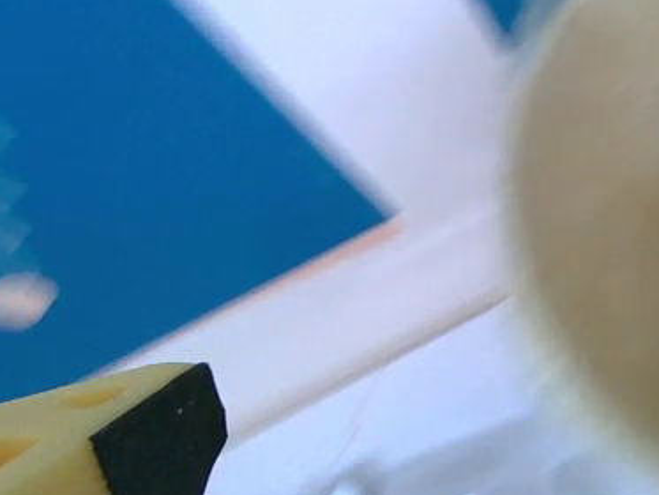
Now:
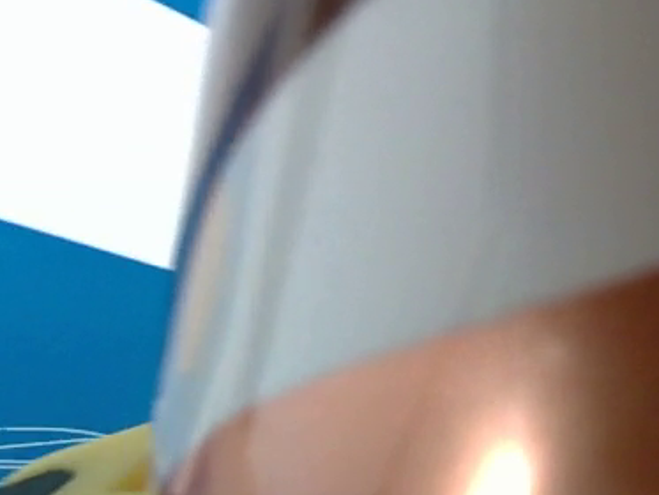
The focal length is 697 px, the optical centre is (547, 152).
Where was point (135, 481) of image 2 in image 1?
on the gripper
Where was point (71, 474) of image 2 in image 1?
on the gripper
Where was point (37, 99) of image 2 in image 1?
out of view
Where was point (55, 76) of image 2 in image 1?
out of view
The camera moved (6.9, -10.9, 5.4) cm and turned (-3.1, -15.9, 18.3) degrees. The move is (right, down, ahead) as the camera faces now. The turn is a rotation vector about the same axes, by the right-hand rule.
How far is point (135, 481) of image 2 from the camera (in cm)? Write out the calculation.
Same point in image 1: it moves with the camera, so can't triangulate
Depth by eye: about 6.4 cm
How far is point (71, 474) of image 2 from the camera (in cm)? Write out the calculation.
Same point in image 1: it moves with the camera, so can't triangulate
Depth by eye: about 6.3 cm
